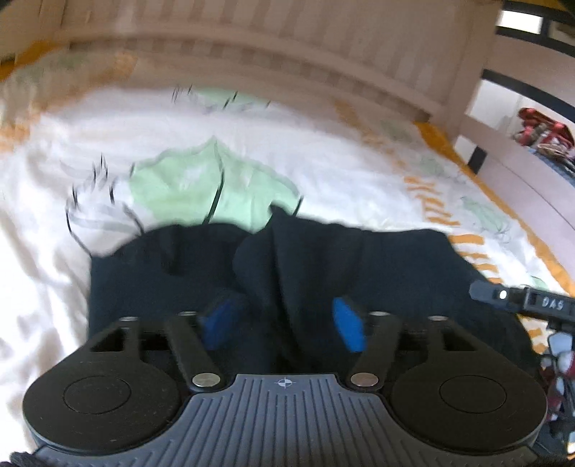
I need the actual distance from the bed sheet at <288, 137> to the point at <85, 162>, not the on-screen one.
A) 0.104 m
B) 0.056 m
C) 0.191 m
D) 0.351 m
D)

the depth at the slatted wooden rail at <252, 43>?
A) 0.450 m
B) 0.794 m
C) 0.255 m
B)

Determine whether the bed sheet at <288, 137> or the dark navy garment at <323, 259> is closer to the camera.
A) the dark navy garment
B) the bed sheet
A)

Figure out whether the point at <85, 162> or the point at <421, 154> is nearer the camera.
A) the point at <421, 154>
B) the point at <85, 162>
B)

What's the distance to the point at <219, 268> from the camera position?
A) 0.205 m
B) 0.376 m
A)

